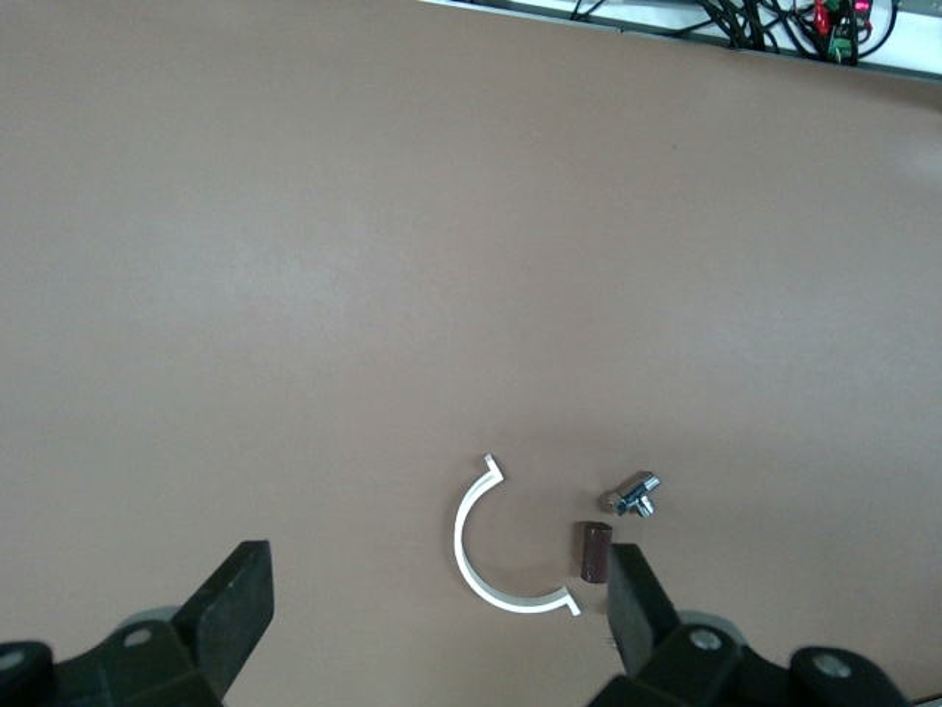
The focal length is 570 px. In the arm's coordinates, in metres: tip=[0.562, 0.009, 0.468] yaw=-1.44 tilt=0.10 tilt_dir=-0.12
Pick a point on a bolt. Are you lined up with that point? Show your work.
Bolt: at (829, 663)
Going straight down, the gripper lands at: (456, 421)
Error right in the image ~ 0.069 m
Error up in the image ~ 0.009 m (measured in the arm's xy plane; from this camera angle, the point appears below the landing spot)
Image right, in the arm's axes = (cos(yaw), sin(yaw)) = (cos(-1.44), sin(-1.44)) = (0.130, -0.991)
Image up, in the arm's axes = (-sin(yaw), cos(yaw)) = (0.991, 0.130)
Move = error right * image right + error up * image up = 0.069 * (0.130, -0.991) + 0.009 * (0.991, 0.130) = (0.018, -0.067) m
New position = tip + move = (0.562, 0.009) + (0.018, -0.067) = (0.580, -0.058) m
Distance to move = sqrt(0.018**2 + (-0.067)**2) = 0.069 m
Lined up (within 0.02 m)? 0.069 >= 0.02, so no
